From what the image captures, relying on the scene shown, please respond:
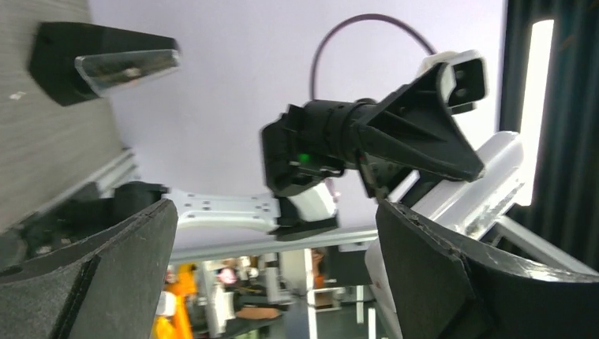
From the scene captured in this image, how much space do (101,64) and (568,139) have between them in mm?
2497

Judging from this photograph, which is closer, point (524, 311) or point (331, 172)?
point (524, 311)

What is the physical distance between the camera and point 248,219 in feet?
1.86

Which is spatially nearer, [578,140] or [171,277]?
[171,277]

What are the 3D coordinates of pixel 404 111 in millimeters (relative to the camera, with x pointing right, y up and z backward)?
(77, 43, -252)

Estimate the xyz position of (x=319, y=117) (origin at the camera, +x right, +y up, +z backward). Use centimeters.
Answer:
(1.9, 5.1, -33.4)

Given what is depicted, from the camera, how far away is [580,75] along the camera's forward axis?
1.96 meters

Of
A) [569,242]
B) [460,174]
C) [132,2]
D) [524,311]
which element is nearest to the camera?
[524,311]

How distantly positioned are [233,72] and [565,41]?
2.18 metres

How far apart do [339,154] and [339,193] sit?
570 mm

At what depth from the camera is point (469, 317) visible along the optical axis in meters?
0.08

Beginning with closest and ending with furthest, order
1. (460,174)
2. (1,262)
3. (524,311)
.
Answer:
(524,311)
(460,174)
(1,262)

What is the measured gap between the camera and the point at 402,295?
0.12 m

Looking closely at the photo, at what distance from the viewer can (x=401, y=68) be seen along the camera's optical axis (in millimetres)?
818

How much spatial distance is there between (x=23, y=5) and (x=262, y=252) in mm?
693

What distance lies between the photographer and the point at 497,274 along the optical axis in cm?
7.1

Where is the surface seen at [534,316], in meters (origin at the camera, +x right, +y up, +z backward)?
(0.042, -0.026, -0.062)

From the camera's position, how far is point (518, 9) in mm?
2308

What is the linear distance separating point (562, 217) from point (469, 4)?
205.0 cm

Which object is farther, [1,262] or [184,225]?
[184,225]

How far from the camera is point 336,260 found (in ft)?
3.54

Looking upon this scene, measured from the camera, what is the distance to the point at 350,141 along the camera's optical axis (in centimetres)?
29.9

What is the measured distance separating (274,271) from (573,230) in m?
2.10
